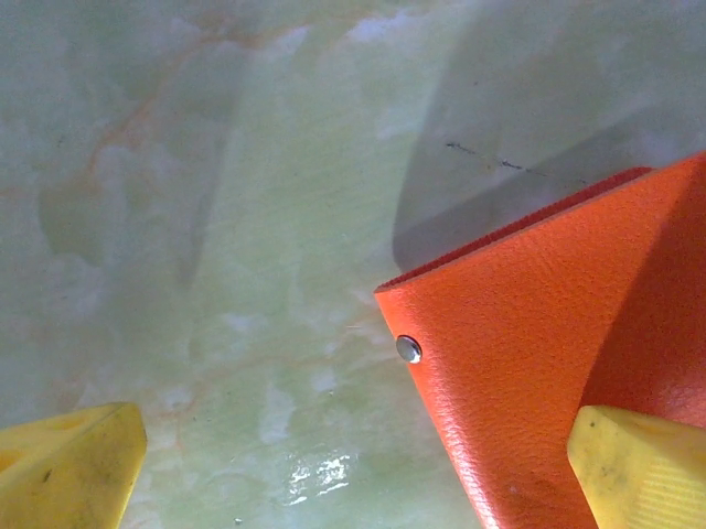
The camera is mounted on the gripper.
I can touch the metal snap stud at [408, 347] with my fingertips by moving 11 mm to the right, 12 mm up and 3 mm forward.
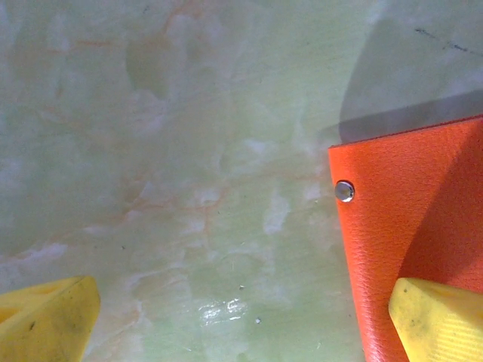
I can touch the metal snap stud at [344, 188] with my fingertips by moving 30 mm to the right, 26 mm up and 10 mm forward.
